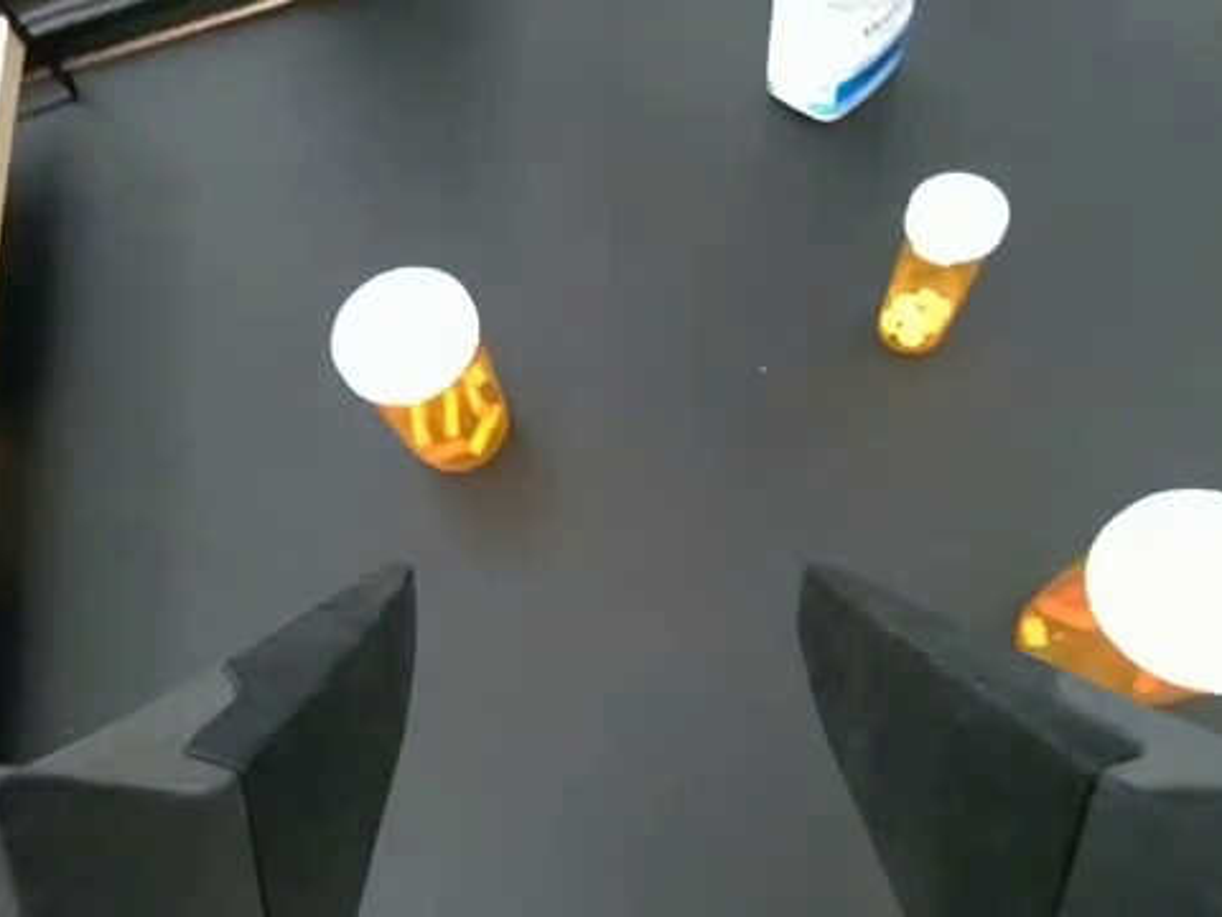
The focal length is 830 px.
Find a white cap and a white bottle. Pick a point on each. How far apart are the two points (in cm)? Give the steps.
White cap: pixel (1210, 574), depth ≈ 18.1 cm
White bottle: pixel (836, 36), depth ≈ 29.6 cm
Offset in the image plane ≈ 18.4 cm
Depth offset = 29.6 - 18.1 = 11.5 cm
Distance = √(offset in the image plane² + depth offset²) = √(18.4² + 11.5²) = 21.7 cm
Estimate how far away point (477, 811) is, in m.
0.254
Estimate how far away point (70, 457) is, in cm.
33.6
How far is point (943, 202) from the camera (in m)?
0.236
